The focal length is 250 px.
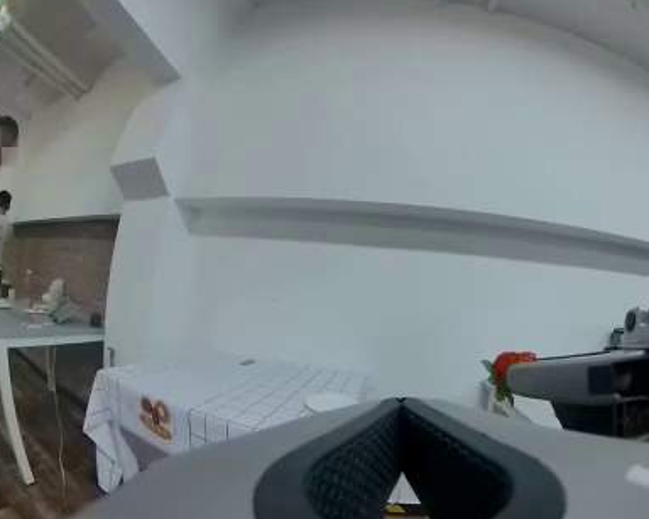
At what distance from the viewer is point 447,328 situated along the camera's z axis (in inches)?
39.29

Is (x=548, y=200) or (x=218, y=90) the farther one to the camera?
(x=218, y=90)

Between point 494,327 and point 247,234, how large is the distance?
4.198 feet

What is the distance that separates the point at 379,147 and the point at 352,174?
0.172 metres

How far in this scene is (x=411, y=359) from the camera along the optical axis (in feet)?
3.354

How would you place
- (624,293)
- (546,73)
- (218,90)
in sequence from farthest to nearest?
(218,90), (546,73), (624,293)

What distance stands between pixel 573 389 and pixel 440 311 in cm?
99.4

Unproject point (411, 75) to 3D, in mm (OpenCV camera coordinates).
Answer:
(373, -936, 1084)

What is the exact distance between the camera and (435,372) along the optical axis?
98.2 cm

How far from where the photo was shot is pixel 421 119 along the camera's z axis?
3.368 feet

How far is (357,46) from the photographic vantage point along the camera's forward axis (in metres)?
1.208

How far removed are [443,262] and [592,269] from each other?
2.682ft

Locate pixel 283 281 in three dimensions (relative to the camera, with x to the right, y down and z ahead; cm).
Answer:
(-19.7, 10.3, 124.6)

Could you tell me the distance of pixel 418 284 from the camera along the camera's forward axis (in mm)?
1065

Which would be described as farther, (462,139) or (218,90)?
(218,90)

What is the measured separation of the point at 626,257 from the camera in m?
0.747

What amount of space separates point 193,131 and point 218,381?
127.3 centimetres

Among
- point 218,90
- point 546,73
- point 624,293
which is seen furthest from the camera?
point 218,90

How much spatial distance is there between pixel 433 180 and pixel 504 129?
0.456 m

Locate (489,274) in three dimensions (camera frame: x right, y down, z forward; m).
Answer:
(0.730, 0.062, 0.978)

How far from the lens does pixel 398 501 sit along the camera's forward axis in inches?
35.63

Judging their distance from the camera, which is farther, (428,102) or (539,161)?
(428,102)

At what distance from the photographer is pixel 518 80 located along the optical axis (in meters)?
0.926
